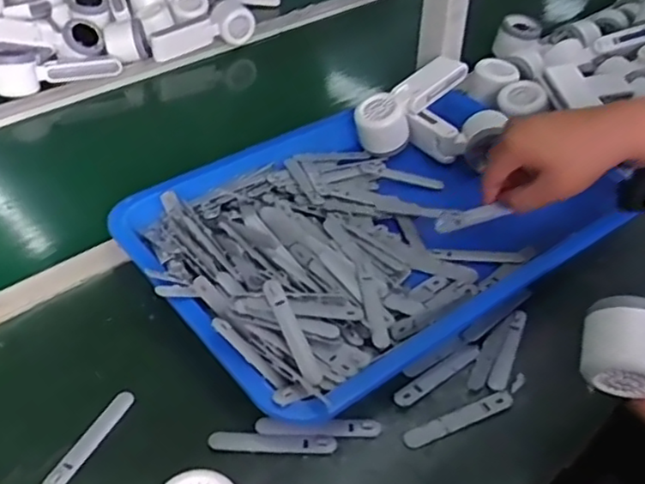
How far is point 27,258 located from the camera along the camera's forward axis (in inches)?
42.64

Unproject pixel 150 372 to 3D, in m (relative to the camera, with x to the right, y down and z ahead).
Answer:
(-0.145, 0.110, 0.553)

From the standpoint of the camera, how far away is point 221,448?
0.495 meters

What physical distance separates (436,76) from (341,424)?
0.569 m

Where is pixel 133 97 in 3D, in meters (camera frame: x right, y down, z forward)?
(-0.287, -0.219, 1.007)

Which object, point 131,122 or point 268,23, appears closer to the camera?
point 131,122

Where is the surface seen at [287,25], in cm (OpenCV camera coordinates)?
(-6.2, -38.3, 118.6)

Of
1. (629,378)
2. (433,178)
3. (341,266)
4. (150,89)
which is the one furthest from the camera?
(150,89)

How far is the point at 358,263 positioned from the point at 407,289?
2.02 inches

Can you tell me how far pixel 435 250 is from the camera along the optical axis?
67.0cm

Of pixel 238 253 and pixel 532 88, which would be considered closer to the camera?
pixel 238 253

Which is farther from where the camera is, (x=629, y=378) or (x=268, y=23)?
(x=268, y=23)

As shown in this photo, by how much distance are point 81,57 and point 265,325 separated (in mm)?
626

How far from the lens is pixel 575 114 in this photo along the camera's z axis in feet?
1.998

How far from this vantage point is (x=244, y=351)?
519 mm

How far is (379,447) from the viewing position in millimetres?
501

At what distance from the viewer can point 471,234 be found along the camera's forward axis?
0.668m

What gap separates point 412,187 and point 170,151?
0.499 metres

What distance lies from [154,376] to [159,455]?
0.250 ft

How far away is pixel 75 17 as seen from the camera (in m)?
0.994

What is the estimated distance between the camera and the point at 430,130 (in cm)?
79.6

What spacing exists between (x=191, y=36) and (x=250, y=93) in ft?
0.476

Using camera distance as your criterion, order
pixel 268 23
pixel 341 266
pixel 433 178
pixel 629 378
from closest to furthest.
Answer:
pixel 629 378 < pixel 341 266 < pixel 433 178 < pixel 268 23
